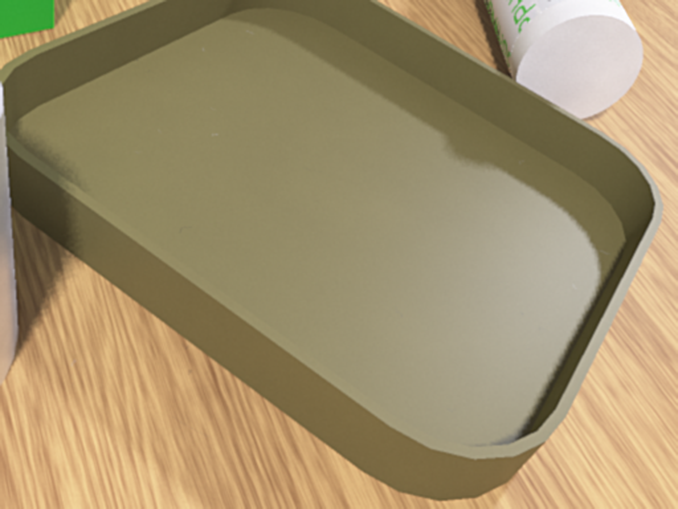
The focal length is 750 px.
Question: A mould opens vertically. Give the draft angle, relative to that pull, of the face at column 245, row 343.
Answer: 0 degrees

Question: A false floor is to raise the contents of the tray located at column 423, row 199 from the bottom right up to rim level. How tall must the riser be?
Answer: 23 millimetres

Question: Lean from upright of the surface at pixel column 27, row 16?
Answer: 0 degrees

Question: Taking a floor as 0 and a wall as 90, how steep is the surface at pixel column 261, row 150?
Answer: 0 degrees

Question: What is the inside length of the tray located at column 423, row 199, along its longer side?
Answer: 206 millimetres

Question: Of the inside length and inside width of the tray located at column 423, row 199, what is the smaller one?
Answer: 184 millimetres

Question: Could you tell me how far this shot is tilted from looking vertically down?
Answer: 45 degrees

